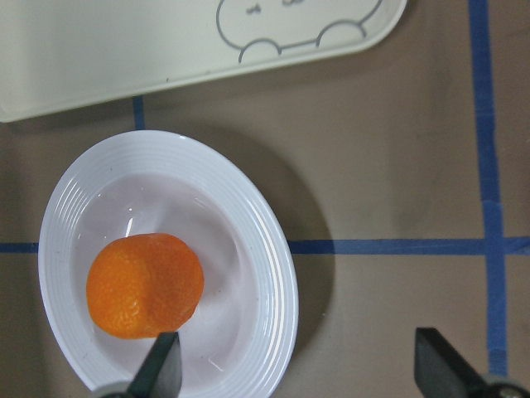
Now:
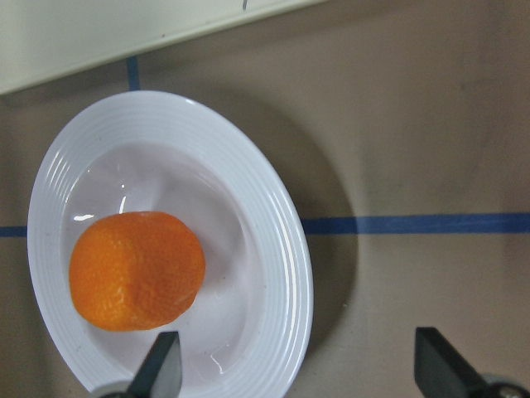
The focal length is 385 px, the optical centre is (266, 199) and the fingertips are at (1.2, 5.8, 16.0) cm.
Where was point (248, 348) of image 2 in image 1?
[241, 352]
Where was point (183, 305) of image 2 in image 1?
[186, 315]
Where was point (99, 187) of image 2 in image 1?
[108, 210]
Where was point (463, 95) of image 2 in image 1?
[418, 144]
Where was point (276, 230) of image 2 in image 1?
[266, 250]
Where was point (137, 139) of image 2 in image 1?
[144, 170]
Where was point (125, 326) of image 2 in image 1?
[138, 334]
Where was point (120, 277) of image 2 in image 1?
[136, 292]
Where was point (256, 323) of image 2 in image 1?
[249, 330]
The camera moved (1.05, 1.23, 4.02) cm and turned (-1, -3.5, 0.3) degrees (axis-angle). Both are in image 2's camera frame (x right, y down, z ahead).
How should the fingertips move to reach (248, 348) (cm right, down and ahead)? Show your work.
Same point in image 1: (241, 352)
Lens distortion: small
With the camera's turn undone = (241, 352) rotated by (1, 3.5, -0.3) degrees = (265, 344)
Disparity in x = 265 − 248 = 17 px
Pixels from centre = 265 − 266 = -1 px
Depth = (focal length × move right − pixels from centre × move ahead) / disparity = (385 × 1.05 − (-1) × 4.02) / 17 = (404.25 − (-4.02)) / 17 = 408.27 / 17 = 24.0 cm
Right of the camera = (x − centre x) × depth / focal length = (248 − 266) × 24.0 / 385 = -1.1 cm
Down from the camera = (y − centre y) × depth / focal length = (348 − 199) × 24.0 / 385 = 9.3 cm
Offset = (right, down, depth) − fingertips = (-1.1, 9.3, 24.0) − (1.2, 5.8, 16.0) = (-2.3, 3.5, 8.0) cm
Is that point where the fingertips would close? no
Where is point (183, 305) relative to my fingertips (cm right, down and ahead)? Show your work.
Same point in image 1: (186, 315)
Lens distortion: small
With the camera's turn undone = (186, 315) rotated by (1, 3.5, -0.3) degrees = (211, 307)
Disparity in x = 211 − 183 = 28 px
Pixels from centre = 211 − 266 = -55 px
Depth = (focal length × move right − pixels from centre × move ahead) / disparity = (385 × 1.05 − (-55) × 4.02) / 28 = (404.25 − (-221.1)) / 28 = 625.35 / 28 = 22.3 cm
Right of the camera = (x − centre x) × depth / focal length = (183 − 266) × 22.3 / 385 = -4.8 cm
Down from the camera = (y − centre y) × depth / focal length = (305 − 199) × 22.3 / 385 = 6.1 cm
Offset = (right, down, depth) − fingertips = (-4.8, 6.1, 22.3) − (1.2, 5.8, 16.0) = (-6.0, 0.3, 6.3) cm
Is that point where the fingertips would close? no
